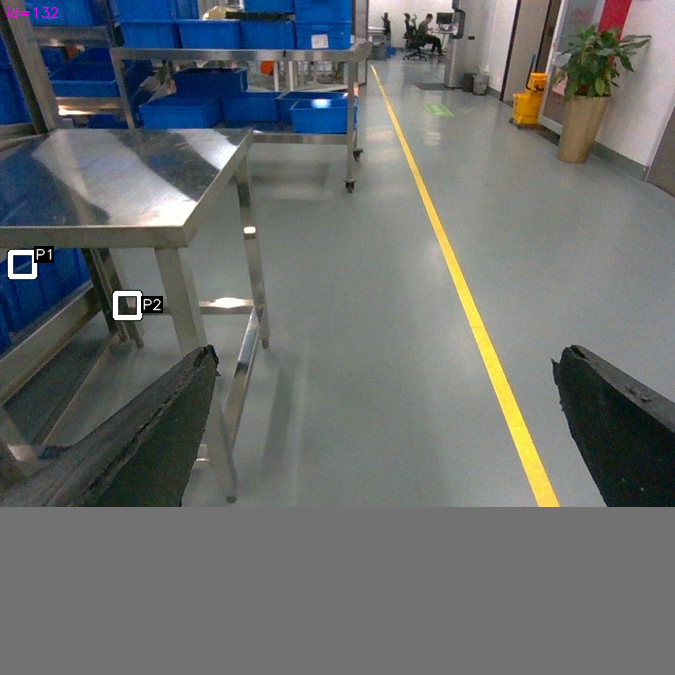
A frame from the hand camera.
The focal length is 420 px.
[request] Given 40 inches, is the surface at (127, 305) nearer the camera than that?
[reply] Nope.
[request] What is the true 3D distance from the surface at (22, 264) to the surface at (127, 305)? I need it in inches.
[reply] 12.9 inches.
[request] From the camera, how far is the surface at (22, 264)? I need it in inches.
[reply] 48.6 inches.
